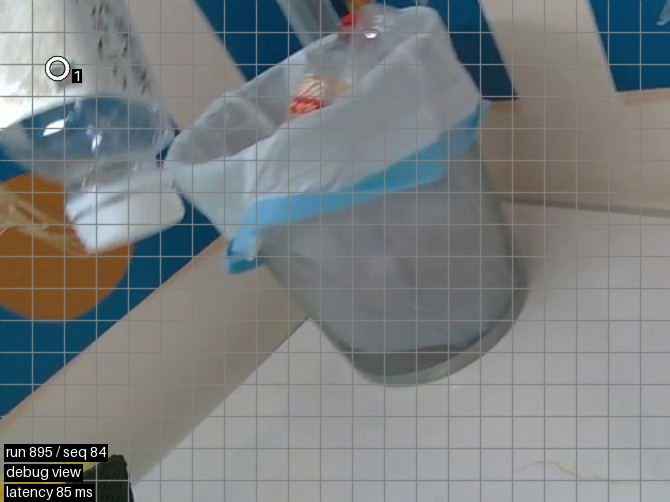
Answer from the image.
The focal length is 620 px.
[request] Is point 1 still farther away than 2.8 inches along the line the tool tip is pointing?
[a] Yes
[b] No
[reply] [a]
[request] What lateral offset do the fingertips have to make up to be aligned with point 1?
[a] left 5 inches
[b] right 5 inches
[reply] [a]
